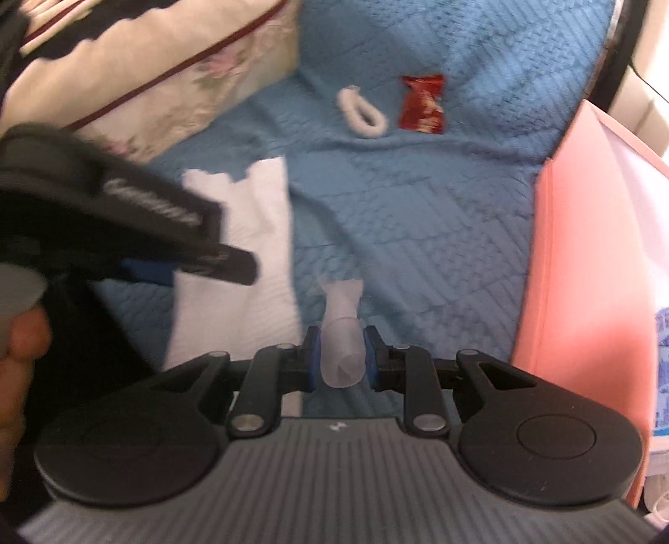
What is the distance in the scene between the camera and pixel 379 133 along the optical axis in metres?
0.303

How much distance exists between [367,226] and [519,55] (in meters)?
0.254

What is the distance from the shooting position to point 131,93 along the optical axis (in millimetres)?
205

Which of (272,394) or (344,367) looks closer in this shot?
(272,394)

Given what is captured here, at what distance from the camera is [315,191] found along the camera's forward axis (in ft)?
0.834

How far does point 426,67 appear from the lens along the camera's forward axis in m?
0.296

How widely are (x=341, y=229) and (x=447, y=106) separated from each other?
210 millimetres

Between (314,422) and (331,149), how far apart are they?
0.880ft

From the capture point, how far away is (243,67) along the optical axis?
0.296 meters

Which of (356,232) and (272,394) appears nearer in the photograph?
(272,394)

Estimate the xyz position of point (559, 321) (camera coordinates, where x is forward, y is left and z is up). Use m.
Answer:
(0.149, -0.131, -0.039)

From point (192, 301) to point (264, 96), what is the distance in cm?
28.0

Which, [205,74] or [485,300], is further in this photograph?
[205,74]

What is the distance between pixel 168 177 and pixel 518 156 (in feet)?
1.211

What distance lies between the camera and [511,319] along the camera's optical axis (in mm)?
202

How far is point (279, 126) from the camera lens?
0.293 m

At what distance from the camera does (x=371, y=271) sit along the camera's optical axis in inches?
8.45

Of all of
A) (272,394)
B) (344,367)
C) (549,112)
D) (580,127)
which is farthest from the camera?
(549,112)

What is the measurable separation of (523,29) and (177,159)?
38.3cm

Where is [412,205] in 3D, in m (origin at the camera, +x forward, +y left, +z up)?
(0.255, -0.061, 0.043)

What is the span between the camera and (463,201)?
262mm

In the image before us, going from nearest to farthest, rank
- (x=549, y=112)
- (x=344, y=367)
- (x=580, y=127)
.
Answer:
1. (x=344, y=367)
2. (x=580, y=127)
3. (x=549, y=112)

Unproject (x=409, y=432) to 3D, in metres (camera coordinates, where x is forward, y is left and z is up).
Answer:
(0.054, -0.014, -0.035)
